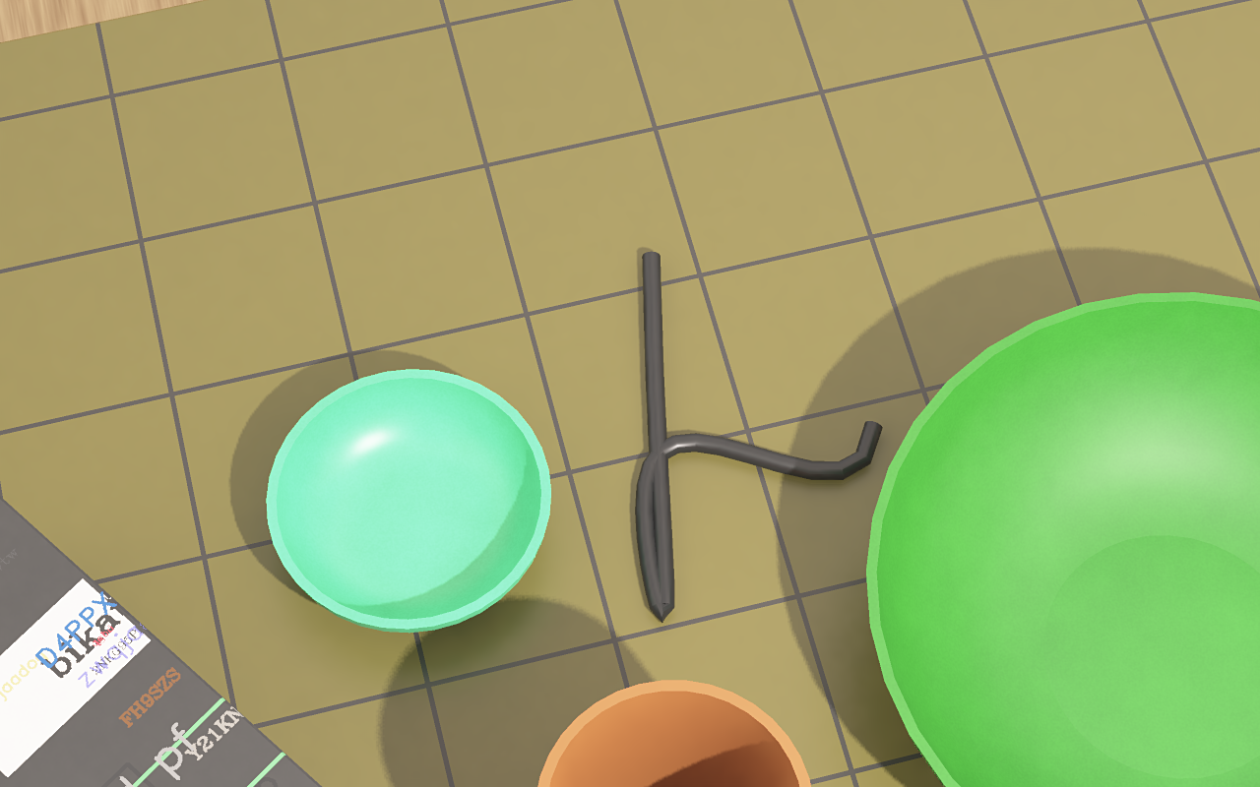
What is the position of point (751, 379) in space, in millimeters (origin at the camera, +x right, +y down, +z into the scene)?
(39, -5, 846)

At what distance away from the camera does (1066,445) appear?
817mm

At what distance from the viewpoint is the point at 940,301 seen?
85.9 cm

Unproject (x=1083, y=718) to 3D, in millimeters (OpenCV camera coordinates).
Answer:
(135, 97, 791)

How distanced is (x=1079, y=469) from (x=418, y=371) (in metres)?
0.206

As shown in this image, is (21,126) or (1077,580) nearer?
(1077,580)

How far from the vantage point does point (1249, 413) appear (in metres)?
0.816

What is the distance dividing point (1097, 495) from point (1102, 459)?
0.011m

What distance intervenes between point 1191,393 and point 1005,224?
0.092 metres

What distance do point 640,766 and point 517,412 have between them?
12.1 cm

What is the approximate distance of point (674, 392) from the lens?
844mm

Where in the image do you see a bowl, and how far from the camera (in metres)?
(409, 500), 0.823 metres

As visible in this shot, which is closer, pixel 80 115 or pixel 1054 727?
pixel 1054 727

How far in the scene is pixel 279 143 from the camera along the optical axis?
2.907ft

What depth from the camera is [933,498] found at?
79.4cm

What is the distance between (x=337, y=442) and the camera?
2.703 ft

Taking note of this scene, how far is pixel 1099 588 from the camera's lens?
2.656ft
